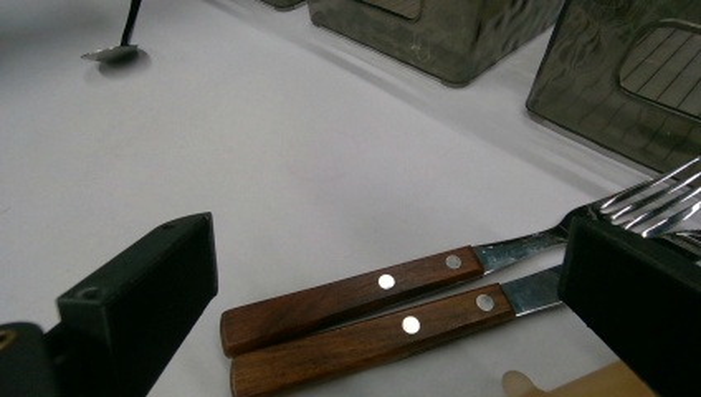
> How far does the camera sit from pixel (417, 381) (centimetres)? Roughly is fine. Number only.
12
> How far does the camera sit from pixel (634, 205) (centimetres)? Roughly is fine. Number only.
15
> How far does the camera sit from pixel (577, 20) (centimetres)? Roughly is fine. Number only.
16
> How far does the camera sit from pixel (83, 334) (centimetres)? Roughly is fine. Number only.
5
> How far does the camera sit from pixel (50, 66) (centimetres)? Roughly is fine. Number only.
28
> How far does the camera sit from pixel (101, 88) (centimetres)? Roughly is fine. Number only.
25
